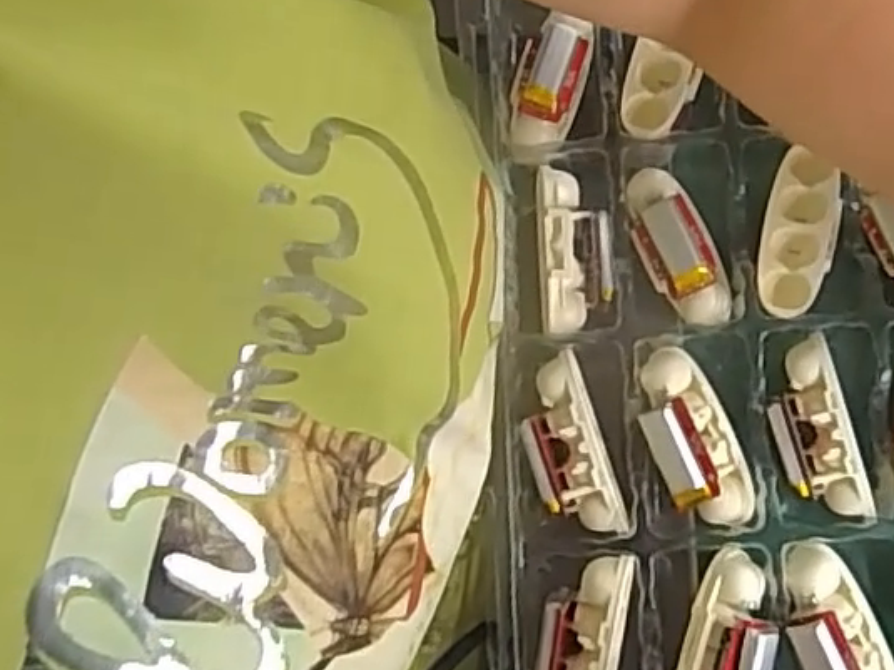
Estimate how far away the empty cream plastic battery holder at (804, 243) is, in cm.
36.3
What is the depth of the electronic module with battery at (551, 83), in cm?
38.1
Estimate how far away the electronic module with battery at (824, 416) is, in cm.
34.5
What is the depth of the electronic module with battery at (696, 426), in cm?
34.5
